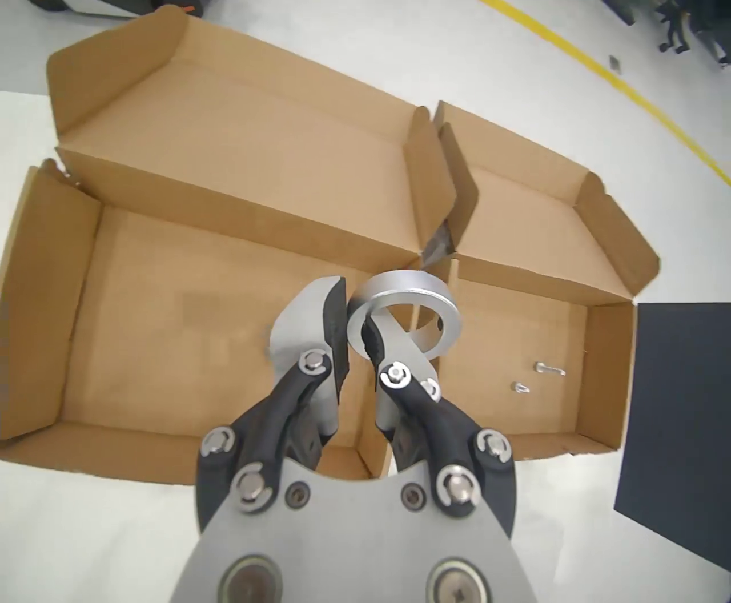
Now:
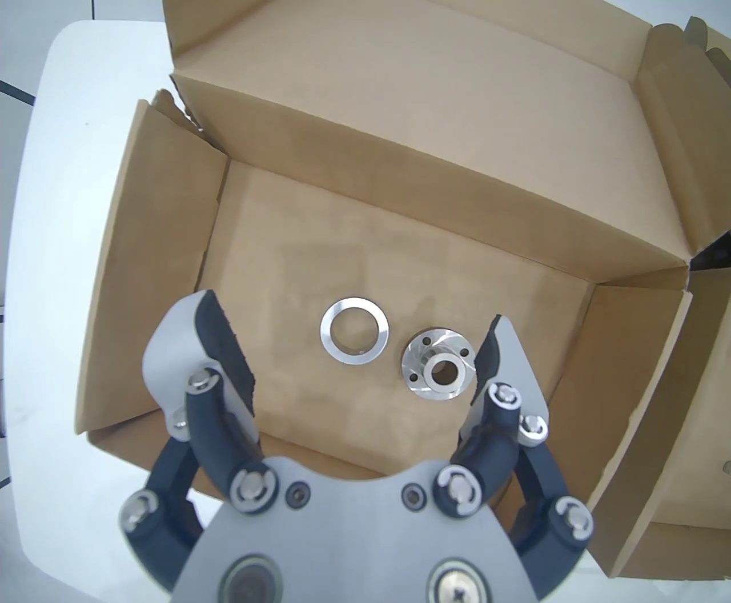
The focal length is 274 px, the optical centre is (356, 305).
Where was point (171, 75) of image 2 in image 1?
[56, 148]
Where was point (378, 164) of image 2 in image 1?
[222, 208]
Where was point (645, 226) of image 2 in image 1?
[388, 237]
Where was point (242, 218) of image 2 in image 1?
[117, 250]
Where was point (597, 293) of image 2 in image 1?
hidden
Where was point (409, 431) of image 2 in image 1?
hidden
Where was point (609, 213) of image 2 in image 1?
[365, 231]
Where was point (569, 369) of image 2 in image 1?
hidden
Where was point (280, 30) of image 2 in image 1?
[141, 115]
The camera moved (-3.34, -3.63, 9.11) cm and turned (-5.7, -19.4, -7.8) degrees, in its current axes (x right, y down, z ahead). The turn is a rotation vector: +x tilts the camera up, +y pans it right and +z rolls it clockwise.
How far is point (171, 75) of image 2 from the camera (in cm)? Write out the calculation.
In image 1: (56, 148)
Lens distortion: too large to triangulate
Estimated depth ≈ 14.1 cm
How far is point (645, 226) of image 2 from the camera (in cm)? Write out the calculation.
In image 1: (388, 237)
Lens distortion: too large to triangulate
Estimated depth ≈ 13.8 cm
